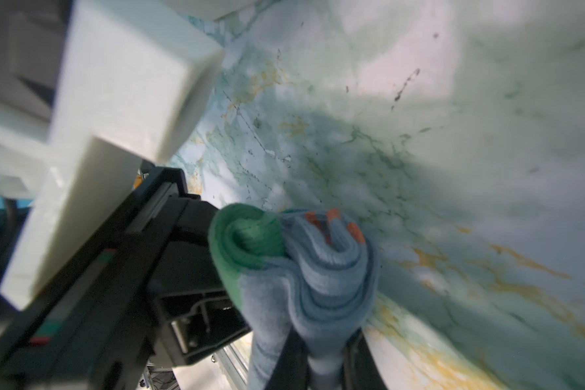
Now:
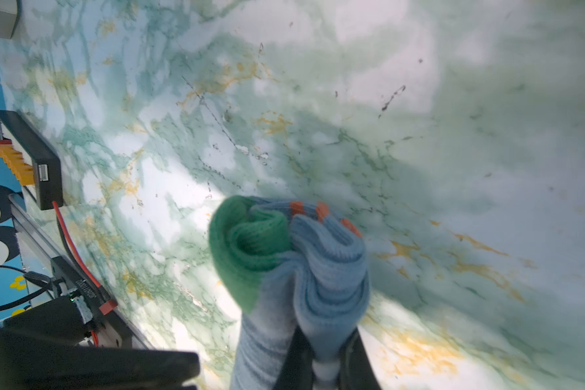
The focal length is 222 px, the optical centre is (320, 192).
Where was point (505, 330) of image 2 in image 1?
[568, 376]
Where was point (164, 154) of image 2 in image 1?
[216, 161]
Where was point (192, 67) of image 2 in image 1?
[229, 82]
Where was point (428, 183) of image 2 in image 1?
[453, 182]
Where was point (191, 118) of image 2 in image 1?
[231, 128]
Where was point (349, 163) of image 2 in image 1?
[363, 162]
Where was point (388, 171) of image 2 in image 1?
[405, 169]
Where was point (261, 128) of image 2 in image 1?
[283, 132]
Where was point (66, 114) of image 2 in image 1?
hidden
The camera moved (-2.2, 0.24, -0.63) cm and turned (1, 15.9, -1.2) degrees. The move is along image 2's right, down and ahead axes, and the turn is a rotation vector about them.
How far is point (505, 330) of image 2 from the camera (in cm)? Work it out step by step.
Same point in image 1: (568, 376)
Lens distortion: small, but non-square pixels can throw off triangulation
Estimated depth ≈ 9.0 cm
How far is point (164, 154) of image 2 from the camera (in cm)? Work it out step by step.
Same point in image 1: (216, 161)
Lens distortion: small
Without the rotation = (216, 161) rotated by (-1, -15.9, 1.2) degrees = (128, 156)
Disparity in x = 128 − 164 = -36 px
Pixels from centre = 128 − 320 = -192 px
Depth = (focal length × move right − pixels from centre × move ahead) / disparity = (222 × (-2.2) − (-192) × (-0.63)) / (-36) = (-488.4 − 120.96) / (-36) = -609.36 / (-36) = 16.9 cm
